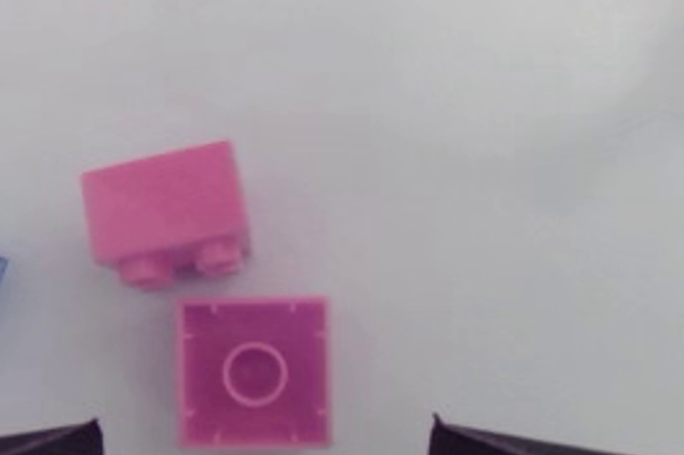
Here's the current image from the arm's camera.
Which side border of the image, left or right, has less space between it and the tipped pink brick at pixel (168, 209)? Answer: Left.
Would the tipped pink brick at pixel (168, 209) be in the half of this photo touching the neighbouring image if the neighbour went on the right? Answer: No.
